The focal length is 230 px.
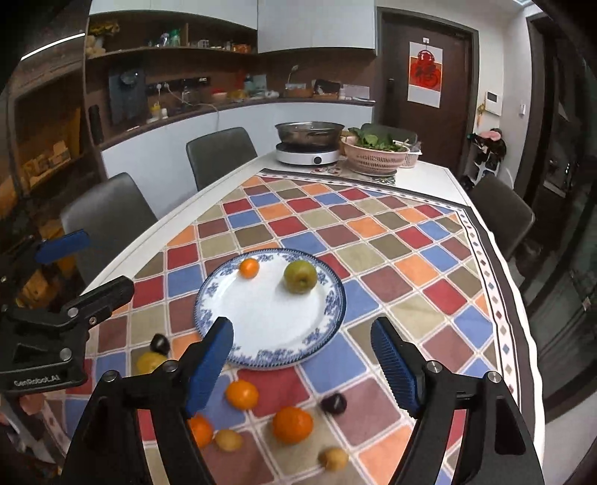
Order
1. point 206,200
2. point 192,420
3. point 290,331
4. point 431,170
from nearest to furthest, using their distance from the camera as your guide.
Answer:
point 192,420 < point 290,331 < point 206,200 < point 431,170

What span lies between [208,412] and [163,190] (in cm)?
114.9

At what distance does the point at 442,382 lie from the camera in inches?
2.39

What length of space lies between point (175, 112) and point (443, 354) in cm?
186.7

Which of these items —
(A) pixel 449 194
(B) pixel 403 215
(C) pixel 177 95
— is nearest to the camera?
(B) pixel 403 215

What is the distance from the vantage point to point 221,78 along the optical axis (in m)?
1.53

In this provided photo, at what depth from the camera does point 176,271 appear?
1.254ft

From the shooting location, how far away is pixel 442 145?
70.94 inches

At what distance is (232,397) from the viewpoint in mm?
202

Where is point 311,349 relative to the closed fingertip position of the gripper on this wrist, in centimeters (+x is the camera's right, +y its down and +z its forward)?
(1.0, 7.2, 12.9)

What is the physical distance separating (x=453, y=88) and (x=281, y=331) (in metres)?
2.52

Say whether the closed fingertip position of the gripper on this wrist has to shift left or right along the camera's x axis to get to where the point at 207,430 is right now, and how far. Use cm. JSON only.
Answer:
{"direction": "left", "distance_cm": 9.6}

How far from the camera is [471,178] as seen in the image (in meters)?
1.61

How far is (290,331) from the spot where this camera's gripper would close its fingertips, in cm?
17.3

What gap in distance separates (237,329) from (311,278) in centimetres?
12.4

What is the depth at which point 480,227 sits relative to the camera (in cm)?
50.6

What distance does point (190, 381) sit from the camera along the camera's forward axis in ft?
0.21

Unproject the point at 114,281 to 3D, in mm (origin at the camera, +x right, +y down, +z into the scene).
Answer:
(-112, 14, 103)

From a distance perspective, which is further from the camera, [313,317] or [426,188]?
[426,188]

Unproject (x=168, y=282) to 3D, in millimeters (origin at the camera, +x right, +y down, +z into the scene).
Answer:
(-239, 45, 361)

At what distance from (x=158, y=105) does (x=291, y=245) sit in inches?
58.08

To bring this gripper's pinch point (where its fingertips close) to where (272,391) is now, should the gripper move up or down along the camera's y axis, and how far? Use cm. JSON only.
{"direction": "down", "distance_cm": 11.6}

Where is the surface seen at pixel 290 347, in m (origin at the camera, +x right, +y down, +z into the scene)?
(-0.014, 0.110, 0.265)

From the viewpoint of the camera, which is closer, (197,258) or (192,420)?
(192,420)

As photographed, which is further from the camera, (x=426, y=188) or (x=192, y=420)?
(x=426, y=188)

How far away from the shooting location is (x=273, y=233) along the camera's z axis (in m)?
0.47

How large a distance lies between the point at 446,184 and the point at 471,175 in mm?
1421
